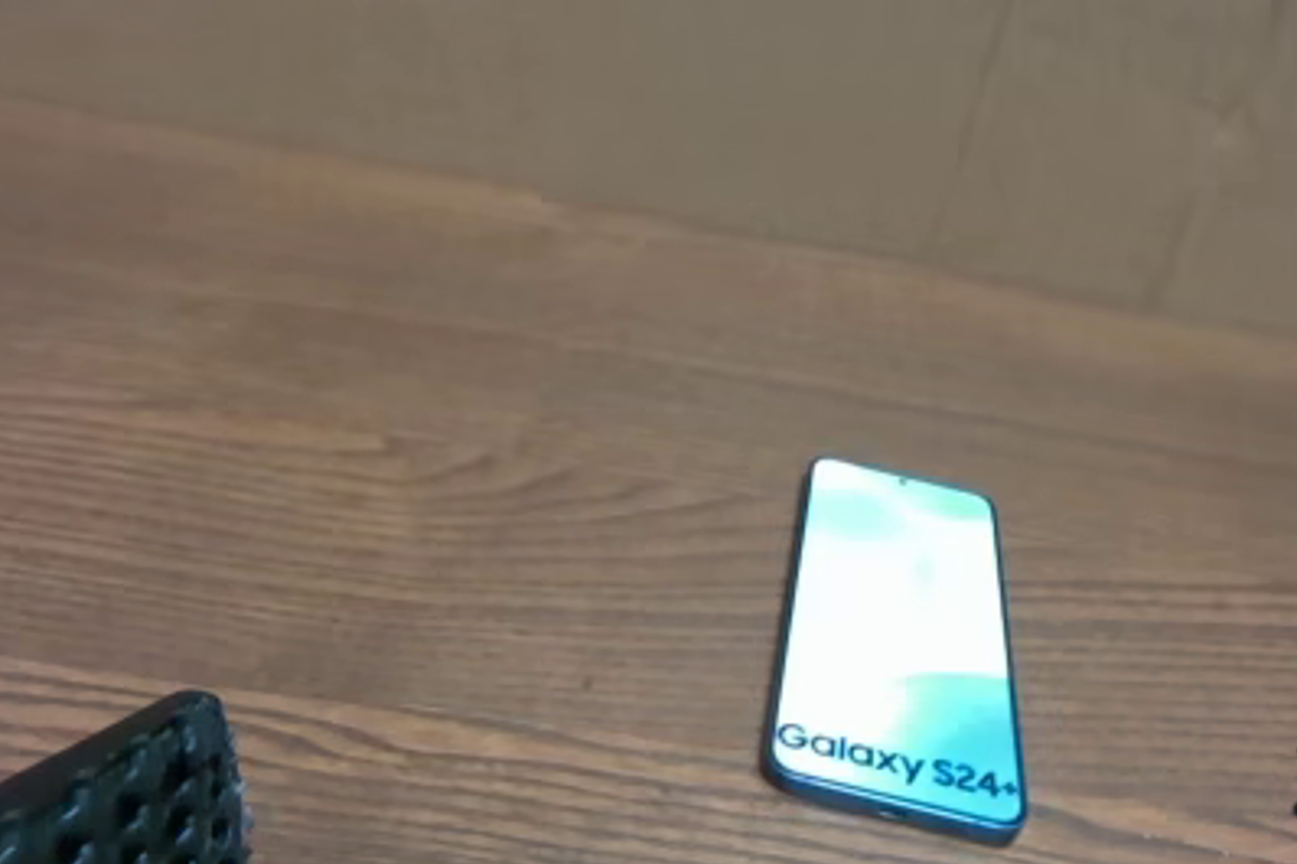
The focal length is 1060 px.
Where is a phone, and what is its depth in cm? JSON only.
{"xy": [891, 735], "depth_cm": 30.1}
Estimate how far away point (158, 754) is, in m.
0.084
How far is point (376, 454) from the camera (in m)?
0.380
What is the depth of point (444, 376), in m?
0.430
